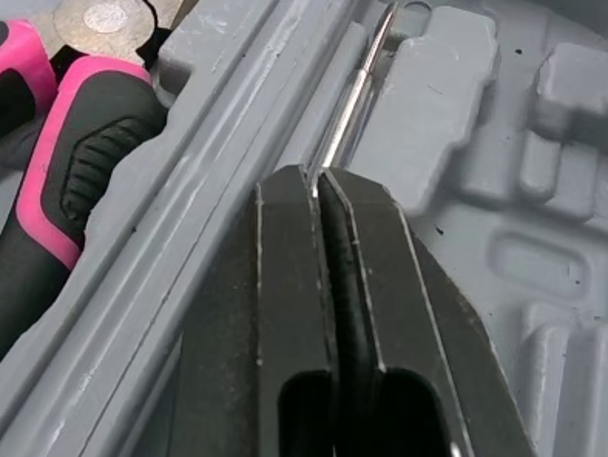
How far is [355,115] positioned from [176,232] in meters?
0.05

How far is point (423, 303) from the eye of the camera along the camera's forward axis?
2.60 inches

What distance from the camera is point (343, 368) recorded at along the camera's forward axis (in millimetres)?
64

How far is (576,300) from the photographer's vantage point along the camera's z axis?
0.11 m

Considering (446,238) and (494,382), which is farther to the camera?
(446,238)

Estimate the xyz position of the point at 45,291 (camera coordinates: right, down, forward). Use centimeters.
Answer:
(-3.9, 1.0, 9.2)

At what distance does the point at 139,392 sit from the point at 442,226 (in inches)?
2.58

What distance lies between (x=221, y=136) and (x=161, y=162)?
0.01m

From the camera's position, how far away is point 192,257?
90mm

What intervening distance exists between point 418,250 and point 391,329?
1.7 cm

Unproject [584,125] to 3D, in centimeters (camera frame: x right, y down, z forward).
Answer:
(5.7, -2.1, 12.2)

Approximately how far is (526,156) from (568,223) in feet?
0.05

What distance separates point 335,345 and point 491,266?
0.06m

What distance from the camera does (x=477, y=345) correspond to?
6.4 centimetres

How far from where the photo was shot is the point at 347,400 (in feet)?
0.21

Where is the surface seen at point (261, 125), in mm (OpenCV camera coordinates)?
(-8, -18, 107)

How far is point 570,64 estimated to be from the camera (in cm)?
12.5

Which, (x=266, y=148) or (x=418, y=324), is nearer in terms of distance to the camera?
(x=418, y=324)

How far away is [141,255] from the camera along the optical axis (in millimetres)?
91

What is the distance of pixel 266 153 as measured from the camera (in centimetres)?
10.4

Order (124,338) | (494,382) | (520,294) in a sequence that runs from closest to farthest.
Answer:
(494,382)
(124,338)
(520,294)

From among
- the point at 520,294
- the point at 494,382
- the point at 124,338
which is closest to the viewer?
the point at 494,382

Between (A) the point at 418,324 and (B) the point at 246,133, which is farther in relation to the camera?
(B) the point at 246,133
